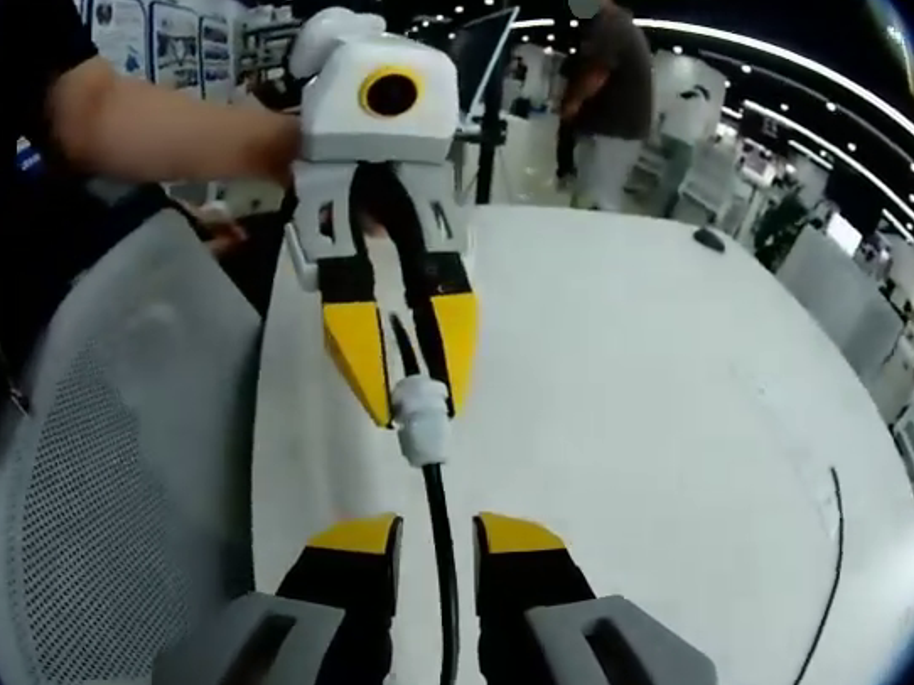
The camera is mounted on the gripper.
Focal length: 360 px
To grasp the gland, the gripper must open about 1.9 cm.
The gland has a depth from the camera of 12.0 cm.
